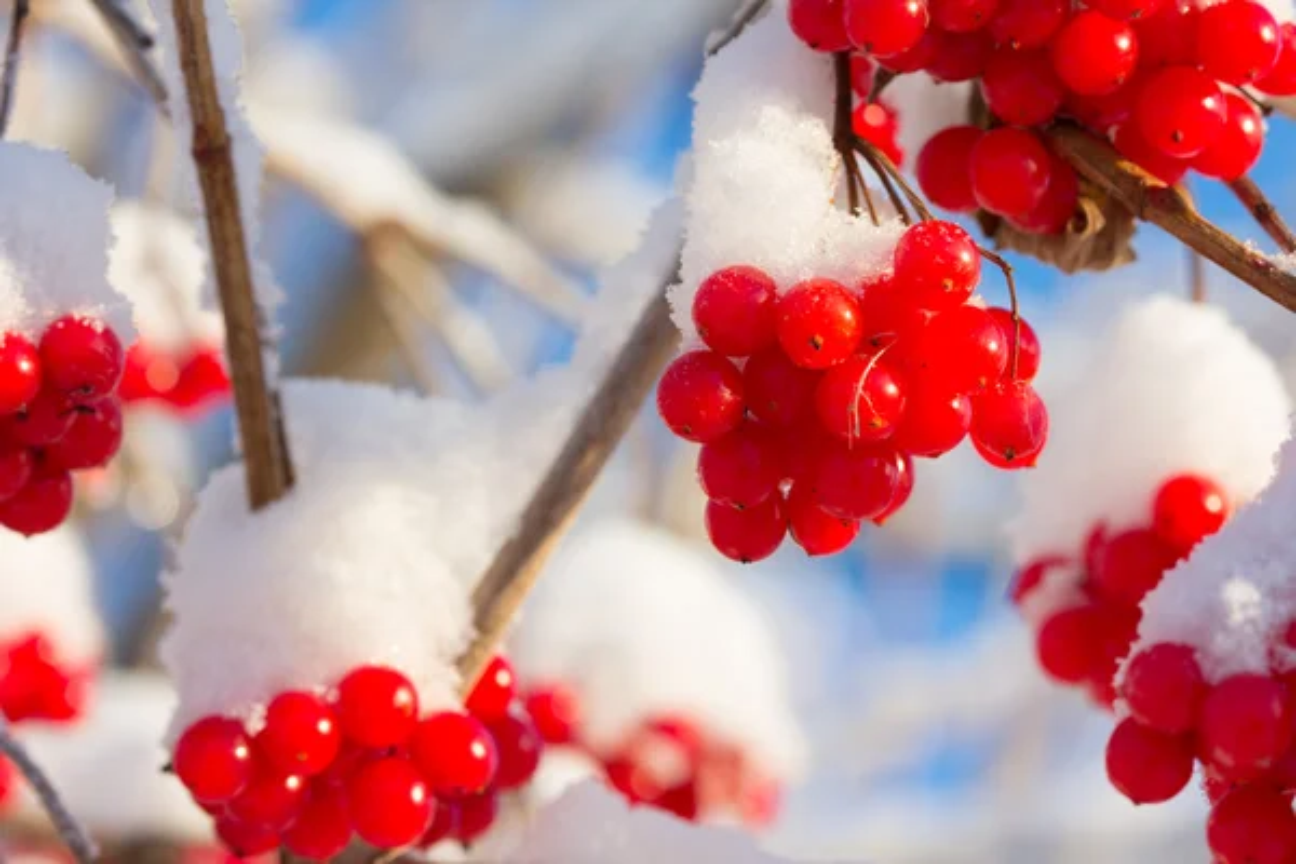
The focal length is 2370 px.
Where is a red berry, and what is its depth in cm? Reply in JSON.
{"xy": [1245, 726], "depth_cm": 20.4}
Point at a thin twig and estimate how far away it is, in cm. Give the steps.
Pixel: (571, 480)
Edge pixels: (463, 683), (675, 264)
Apparent span = √((675 - 463)² + (683 - 264)²) = 470 px
Real span ≈ 4.9 cm
Depth = focal length · real span / apparent span = 2370 · 4.9 / 470 = 24.7 cm
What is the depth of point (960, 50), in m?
0.233
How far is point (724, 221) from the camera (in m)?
0.221
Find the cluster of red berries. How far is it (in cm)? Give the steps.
Pixel: (847, 394)
Edge pixels: (700, 454), (1024, 325)
Apparent span = √((1024 - 700)² + (454 - 325)²) = 349 px
Real span ≈ 3.1 cm
Depth = focal length · real span / apparent span = 2370 · 3.1 / 349 = 21.1 cm
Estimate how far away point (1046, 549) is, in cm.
27.3
